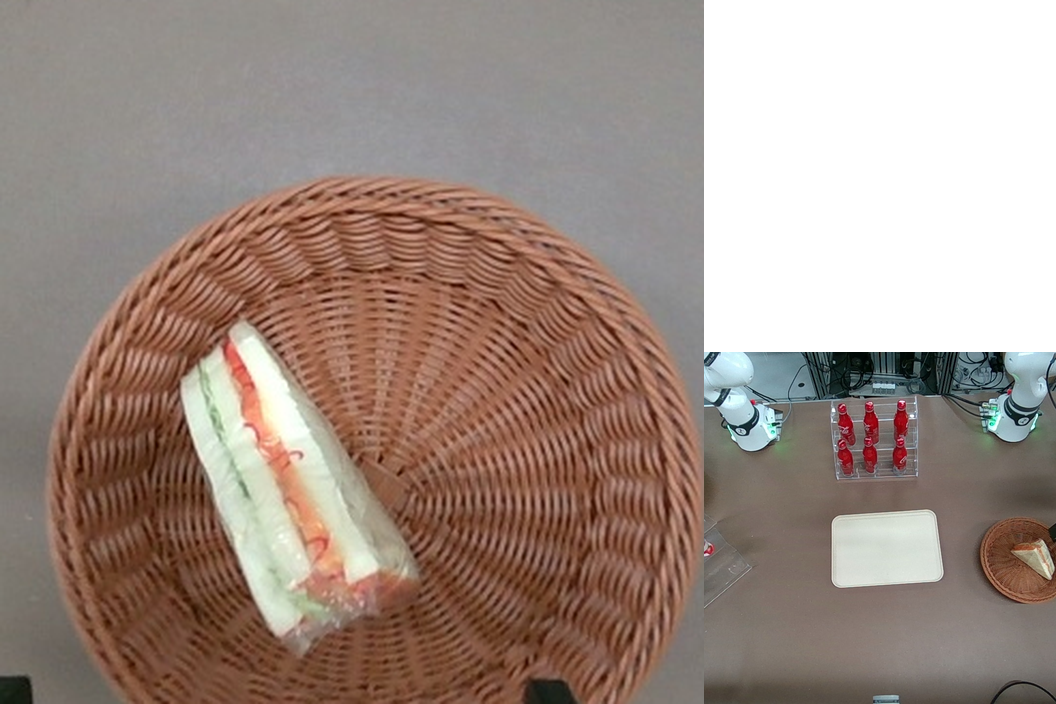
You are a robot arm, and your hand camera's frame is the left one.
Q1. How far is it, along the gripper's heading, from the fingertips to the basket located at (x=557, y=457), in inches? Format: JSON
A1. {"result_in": 9.8}

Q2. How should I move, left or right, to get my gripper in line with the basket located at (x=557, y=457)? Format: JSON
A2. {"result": "right"}

